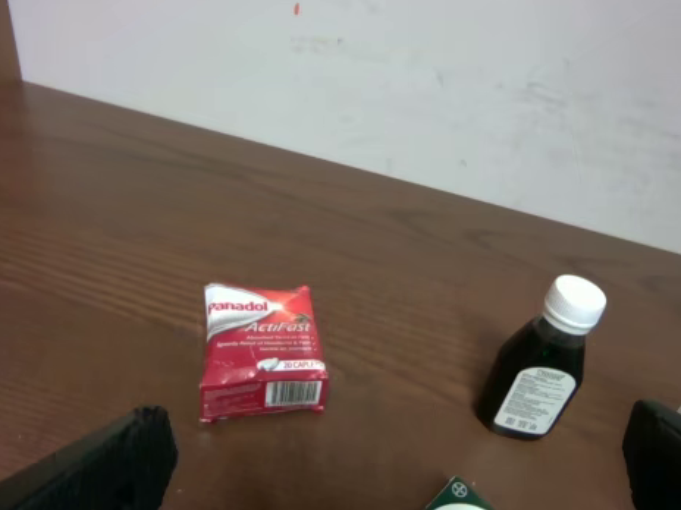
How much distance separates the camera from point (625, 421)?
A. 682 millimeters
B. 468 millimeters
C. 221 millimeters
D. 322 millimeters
D

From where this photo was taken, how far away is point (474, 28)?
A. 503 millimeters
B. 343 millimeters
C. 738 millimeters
A

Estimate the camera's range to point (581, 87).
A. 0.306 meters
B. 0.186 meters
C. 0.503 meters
C

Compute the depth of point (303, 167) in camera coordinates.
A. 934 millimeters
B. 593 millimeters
B

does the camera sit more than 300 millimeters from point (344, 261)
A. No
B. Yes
B

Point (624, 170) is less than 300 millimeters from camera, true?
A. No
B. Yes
A

